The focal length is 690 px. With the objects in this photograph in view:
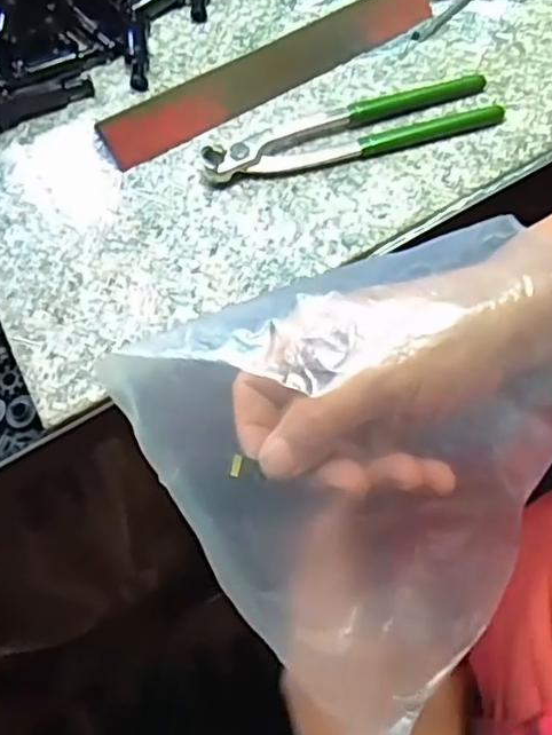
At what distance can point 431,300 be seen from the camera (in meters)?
0.27

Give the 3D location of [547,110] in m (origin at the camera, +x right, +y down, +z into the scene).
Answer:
(0.185, -0.175, 0.445)

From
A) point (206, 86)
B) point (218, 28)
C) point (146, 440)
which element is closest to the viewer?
point (146, 440)

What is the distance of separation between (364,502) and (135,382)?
0.10 meters

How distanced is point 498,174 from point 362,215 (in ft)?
0.31

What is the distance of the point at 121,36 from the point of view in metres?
0.50

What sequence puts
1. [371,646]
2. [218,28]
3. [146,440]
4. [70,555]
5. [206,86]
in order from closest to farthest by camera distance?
[146,440], [371,646], [206,86], [218,28], [70,555]

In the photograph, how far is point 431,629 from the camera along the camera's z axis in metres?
0.29

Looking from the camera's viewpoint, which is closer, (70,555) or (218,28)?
(218,28)

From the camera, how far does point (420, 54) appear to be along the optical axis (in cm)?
47.8

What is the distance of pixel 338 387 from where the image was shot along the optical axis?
0.26 m

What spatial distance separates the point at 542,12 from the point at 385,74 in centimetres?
13.6

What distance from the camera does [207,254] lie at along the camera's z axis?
0.42m

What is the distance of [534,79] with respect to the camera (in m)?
0.46

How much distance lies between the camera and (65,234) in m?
0.44

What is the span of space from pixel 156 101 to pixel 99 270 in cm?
12.7

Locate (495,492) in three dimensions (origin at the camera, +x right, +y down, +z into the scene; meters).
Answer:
(0.091, 0.050, 0.293)

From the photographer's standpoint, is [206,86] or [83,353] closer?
[83,353]

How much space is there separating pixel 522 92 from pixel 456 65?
0.05 m

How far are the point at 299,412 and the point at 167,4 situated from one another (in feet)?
1.34

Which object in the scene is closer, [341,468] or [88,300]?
[341,468]

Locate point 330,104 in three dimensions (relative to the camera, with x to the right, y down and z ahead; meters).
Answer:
(0.039, -0.188, 0.468)

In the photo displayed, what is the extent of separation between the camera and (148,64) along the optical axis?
49.3cm
